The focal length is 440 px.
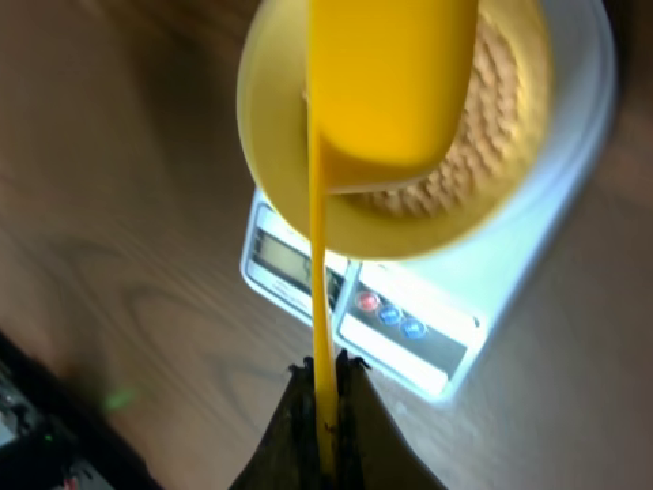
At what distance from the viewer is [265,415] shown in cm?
32.6

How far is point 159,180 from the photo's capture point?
33.9cm

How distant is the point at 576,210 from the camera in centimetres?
20.7

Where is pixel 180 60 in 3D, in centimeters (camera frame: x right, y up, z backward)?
(-10.4, 13.1, -30.8)

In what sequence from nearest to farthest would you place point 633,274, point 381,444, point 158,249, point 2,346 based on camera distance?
point 381,444 → point 633,274 → point 158,249 → point 2,346

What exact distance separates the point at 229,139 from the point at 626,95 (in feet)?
0.732

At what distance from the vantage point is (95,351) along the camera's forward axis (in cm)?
42.3

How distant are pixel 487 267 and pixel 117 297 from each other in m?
0.322

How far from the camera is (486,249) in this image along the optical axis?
207mm

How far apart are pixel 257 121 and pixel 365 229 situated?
0.065 m

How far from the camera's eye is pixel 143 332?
0.381 meters

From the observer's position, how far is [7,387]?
0.472m

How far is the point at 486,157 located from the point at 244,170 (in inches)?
6.66

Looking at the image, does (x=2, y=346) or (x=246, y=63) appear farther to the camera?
(x=2, y=346)

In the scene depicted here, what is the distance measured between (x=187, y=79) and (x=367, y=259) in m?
0.217

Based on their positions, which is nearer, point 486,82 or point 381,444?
point 381,444

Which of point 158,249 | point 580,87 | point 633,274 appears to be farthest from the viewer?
point 158,249

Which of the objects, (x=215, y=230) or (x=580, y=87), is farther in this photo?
(x=215, y=230)

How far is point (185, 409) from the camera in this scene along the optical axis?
37.1cm

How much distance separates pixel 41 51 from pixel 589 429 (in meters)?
0.497

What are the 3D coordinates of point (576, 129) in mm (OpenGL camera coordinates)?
(96, 44, -172)

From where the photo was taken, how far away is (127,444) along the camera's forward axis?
1.391 feet

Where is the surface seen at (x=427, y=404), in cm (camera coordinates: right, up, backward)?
(5.9, -9.4, -26.0)
